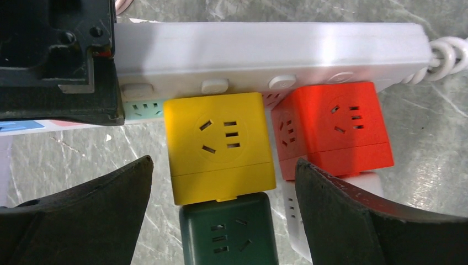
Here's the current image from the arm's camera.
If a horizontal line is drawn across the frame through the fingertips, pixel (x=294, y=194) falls below it.
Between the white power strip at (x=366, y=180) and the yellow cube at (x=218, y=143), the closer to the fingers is the yellow cube.
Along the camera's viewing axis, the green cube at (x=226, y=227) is 13.0 centimetres out.
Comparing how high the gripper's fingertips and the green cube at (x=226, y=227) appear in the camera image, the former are higher.
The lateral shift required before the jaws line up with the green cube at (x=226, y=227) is 0.3 centimetres to the right.
